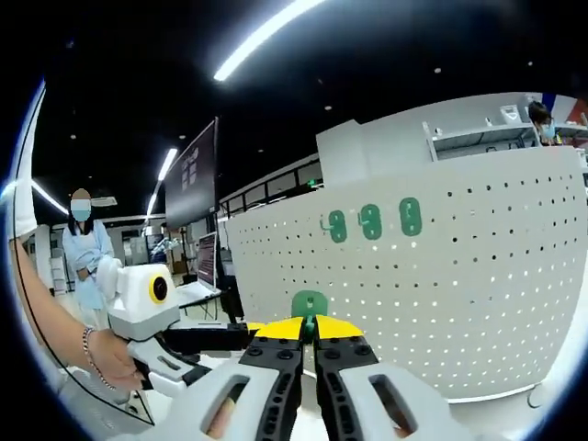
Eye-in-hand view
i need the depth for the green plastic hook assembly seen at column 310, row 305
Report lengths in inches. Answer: 5.1
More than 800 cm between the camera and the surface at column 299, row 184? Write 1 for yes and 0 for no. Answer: 0
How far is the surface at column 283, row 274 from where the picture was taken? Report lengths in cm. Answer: 35.3
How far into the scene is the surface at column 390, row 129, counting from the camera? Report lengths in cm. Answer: 241.5
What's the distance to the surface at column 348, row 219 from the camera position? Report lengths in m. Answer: 0.260
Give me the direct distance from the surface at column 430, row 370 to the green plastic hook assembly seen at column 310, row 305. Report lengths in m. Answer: 0.247
